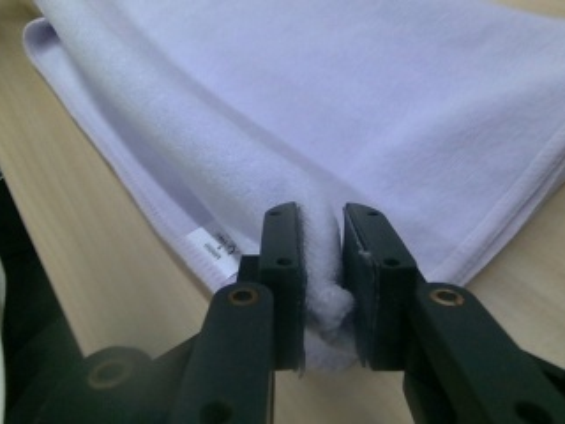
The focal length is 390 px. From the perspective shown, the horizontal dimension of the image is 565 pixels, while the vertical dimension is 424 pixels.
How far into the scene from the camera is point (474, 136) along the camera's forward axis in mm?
130

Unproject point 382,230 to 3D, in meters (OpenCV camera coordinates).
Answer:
(0.023, 0.004, 0.088)

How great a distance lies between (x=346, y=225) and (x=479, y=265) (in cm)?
4.9

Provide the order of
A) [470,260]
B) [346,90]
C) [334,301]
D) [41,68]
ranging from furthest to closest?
[41,68], [346,90], [470,260], [334,301]

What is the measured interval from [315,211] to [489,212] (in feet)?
0.173

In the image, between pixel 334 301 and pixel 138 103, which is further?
pixel 138 103

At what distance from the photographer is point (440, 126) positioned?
14.1cm

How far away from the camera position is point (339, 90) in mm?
184

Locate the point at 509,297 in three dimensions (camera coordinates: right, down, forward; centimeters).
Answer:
(7.8, 2.9, 13.0)

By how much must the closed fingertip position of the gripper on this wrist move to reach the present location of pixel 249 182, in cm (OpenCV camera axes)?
(-2.1, -1.6, 1.3)

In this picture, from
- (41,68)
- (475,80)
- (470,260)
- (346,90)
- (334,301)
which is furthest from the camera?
(41,68)

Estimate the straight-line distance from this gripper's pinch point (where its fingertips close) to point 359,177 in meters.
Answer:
0.047

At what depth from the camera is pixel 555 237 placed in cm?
13.7

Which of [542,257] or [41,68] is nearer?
[542,257]

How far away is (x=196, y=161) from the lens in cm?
14.7

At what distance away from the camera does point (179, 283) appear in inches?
6.40

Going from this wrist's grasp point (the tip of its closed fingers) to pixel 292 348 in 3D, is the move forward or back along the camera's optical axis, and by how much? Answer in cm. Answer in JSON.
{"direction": "back", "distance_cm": 3.7}

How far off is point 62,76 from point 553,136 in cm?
27.7

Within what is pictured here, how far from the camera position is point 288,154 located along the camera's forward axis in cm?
17.3

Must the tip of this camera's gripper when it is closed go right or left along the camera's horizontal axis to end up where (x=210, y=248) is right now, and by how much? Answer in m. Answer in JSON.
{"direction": "left", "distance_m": 0.037}

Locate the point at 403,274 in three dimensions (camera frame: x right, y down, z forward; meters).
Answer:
(0.023, 0.012, 0.073)

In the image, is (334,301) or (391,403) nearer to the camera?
(334,301)

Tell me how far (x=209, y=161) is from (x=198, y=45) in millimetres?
132

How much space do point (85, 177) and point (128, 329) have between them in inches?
3.85

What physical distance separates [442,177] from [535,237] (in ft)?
0.146

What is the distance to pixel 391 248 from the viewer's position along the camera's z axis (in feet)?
0.263

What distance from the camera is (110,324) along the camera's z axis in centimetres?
16.0
